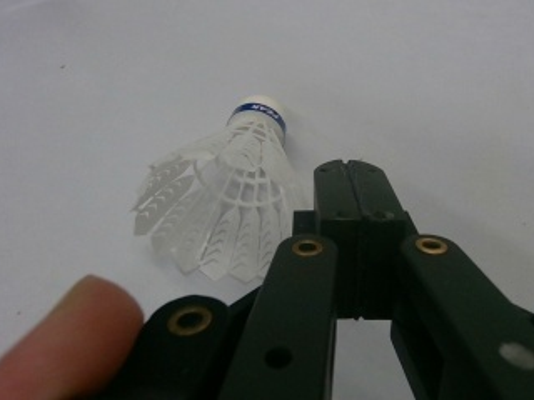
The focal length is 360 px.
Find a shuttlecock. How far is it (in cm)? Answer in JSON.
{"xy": [211, 234], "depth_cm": 15.4}
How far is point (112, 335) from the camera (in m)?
0.053
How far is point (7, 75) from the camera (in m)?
0.215
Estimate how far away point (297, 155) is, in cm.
17.6
